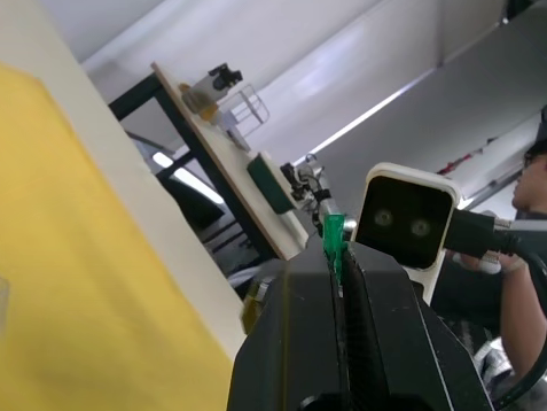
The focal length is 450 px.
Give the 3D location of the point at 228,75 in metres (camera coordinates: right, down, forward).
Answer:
(-0.129, -0.377, 1.330)

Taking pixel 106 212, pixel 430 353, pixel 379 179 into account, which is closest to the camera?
pixel 430 353

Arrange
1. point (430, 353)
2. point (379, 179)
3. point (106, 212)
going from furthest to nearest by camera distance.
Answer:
point (106, 212) > point (379, 179) > point (430, 353)

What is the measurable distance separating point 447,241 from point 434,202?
2.0 cm

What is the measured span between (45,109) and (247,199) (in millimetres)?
807

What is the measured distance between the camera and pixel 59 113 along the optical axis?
534 millimetres

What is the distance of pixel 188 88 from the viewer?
4.544 ft

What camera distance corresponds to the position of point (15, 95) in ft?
1.528

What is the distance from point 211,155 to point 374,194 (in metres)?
1.092

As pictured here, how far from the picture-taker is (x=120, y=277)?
16.26 inches

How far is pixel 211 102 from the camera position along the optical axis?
1378 mm

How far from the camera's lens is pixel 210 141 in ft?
4.358

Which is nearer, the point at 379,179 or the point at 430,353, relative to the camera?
the point at 430,353

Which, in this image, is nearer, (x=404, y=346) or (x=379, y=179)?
(x=404, y=346)

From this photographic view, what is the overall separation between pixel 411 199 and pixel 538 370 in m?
0.098

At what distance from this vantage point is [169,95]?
4.215ft

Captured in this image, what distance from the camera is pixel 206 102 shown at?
1.373 meters

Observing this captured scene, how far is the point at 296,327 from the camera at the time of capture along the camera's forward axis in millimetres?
65

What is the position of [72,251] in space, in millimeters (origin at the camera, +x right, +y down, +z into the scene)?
(-164, 38, 373)

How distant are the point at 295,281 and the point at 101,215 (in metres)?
0.428

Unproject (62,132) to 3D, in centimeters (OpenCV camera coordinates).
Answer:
(-23.4, -8.1, 51.1)

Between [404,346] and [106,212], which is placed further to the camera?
[106,212]

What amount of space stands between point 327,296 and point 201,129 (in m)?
1.284
